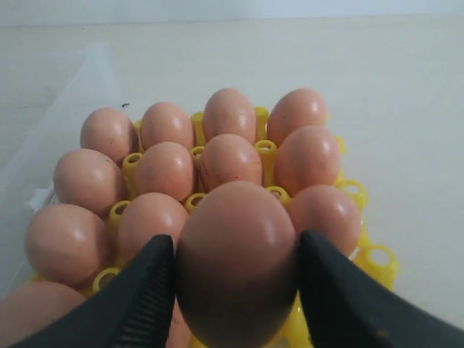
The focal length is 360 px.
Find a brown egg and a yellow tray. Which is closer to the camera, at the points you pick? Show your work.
Brown egg: at (235, 262), depth ~ 10.2 cm
Yellow tray: at (377, 263), depth ~ 19.4 cm
Compare the depths: 10.2 < 19.4
Answer: brown egg
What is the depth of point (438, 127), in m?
0.332
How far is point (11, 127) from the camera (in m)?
0.381
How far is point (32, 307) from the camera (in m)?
0.167
